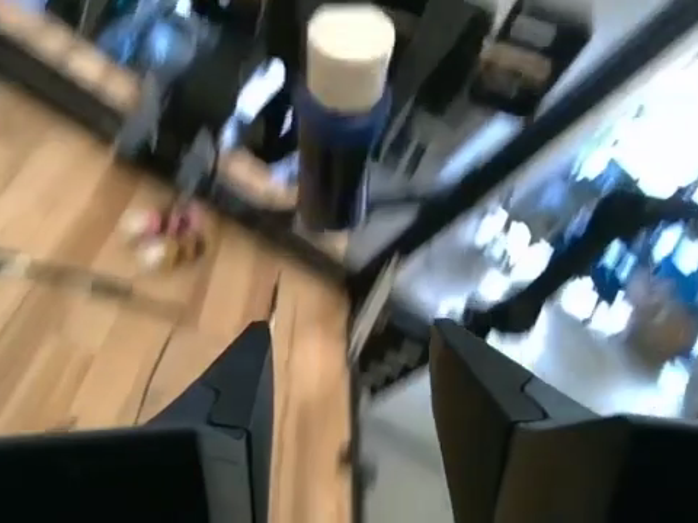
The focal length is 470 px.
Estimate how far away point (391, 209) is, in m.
0.679
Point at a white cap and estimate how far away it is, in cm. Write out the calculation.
Location: (351, 28)
Endpoints: (307, 58), (390, 58)
Size in the image = 390 − 307 = 83 px
Physical size ≈ 2.4 cm
Distance from the camera = focal length × physical size / size in the image = 470 × 2.4 / 83 = 13.6 cm
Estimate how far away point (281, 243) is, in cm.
72.8
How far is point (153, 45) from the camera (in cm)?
230.5
